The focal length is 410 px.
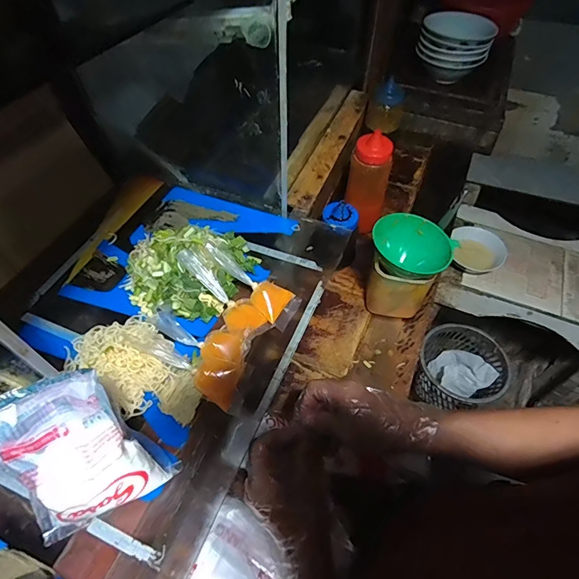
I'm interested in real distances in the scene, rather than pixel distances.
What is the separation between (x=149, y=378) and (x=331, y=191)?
0.48 m

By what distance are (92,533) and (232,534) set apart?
0.541 feet

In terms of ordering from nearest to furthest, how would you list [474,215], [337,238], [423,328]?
1. [337,238]
2. [423,328]
3. [474,215]

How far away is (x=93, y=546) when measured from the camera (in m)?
0.37

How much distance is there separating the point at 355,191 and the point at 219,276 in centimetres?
31.2

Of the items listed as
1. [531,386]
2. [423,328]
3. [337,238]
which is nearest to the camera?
[337,238]

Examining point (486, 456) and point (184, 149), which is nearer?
point (486, 456)

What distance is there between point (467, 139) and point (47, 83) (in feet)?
2.78

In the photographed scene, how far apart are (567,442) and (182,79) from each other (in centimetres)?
83.0

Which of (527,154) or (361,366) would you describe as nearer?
(361,366)

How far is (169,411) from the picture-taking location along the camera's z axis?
1.435 feet

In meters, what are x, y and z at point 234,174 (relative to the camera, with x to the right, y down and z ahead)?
(-0.096, -0.200, 0.707)

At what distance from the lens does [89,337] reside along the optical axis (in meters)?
0.46

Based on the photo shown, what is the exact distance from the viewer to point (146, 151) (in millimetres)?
652

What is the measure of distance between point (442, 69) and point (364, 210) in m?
0.47

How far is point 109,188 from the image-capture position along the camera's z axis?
25.85 inches

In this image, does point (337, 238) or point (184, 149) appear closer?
point (337, 238)

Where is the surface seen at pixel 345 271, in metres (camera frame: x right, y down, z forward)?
(0.101, -0.032, 0.727)

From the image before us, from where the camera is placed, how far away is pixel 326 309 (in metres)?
0.68

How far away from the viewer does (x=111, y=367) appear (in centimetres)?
43.6

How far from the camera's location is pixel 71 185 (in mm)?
611

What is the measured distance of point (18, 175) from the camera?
0.55 m

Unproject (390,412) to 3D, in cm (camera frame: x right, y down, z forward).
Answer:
(10.1, 12.3, 40.7)
